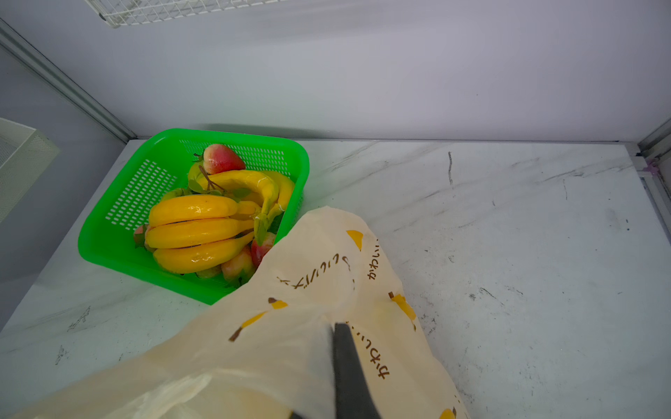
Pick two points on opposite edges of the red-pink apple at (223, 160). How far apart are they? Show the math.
Real span ≈ 4.8 cm
Edges: (220, 144), (225, 171)
Span in the image = √((225 - 220)² + (171 - 144)²) = 27 px
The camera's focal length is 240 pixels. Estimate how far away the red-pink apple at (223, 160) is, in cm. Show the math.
Distance from the camera = focal length · real span / span in the image = 240 · 4.8 / 27 = 42.7 cm
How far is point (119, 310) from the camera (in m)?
0.43
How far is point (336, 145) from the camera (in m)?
0.51
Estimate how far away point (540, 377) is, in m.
0.29
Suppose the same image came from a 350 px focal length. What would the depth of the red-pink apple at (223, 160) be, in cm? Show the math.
Distance from the camera = focal length · real span / span in the image = 350 · 4.8 / 27 = 62.2 cm
